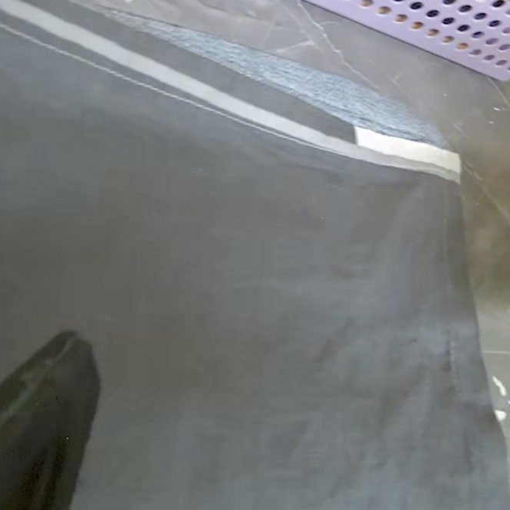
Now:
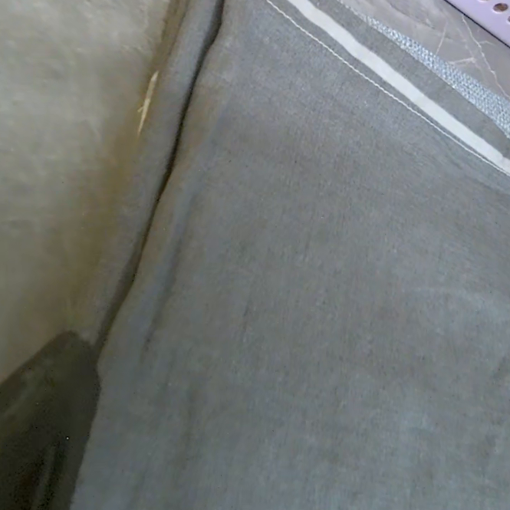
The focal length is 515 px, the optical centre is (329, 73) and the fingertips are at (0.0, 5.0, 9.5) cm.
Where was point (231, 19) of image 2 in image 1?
out of view
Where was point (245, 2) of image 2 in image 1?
out of view
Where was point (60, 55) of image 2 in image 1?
out of view
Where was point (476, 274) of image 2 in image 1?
[295, 260]
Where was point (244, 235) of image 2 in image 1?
out of view
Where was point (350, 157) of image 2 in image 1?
[124, 168]
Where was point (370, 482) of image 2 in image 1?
[132, 502]
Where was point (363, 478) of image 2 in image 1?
[123, 500]
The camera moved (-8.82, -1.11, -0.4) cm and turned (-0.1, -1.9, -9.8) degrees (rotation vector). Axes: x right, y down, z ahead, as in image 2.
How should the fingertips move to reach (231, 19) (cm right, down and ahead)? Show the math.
Same point in image 1: out of view, so can't triangulate
Depth ≈ 20.3 cm
Right of the camera = (x - centre x) × depth / focal length = (231 - 329) × 20.3 / 515 = -3.9 cm
Down from the camera = (y - centre y) × depth / focal length = (19 - 73) × 20.3 / 515 = -2.1 cm
Offset = (right, down, depth) - fingertips = (-3.9, -2.1, 20.3) - (0.0, 5.0, 9.5) = (-3.9, -7.1, 10.8) cm
Between the fingers? no
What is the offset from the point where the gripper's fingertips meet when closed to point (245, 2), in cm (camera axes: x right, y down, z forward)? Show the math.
Same point in image 1: out of view, so can't triangulate
Depth ≈ 21.0 cm
Right of the camera ≈ -3.5 cm
Down from the camera ≈ -2.7 cm
Offset = (right, down, depth) - fingertips = (-3.5, -2.7, 21.0) - (0.0, 5.0, 9.5) = (-3.5, -7.7, 11.5) cm
Between the fingers? no
